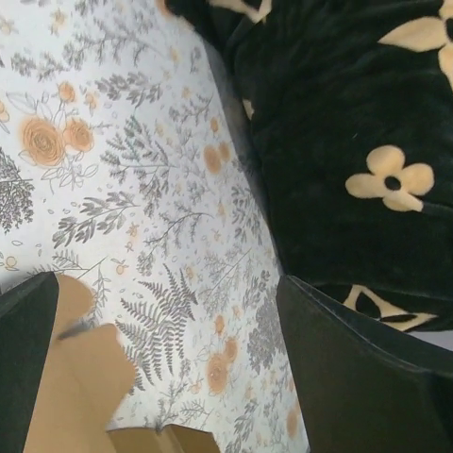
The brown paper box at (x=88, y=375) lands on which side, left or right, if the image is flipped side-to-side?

Right

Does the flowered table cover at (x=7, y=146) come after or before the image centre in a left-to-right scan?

Before

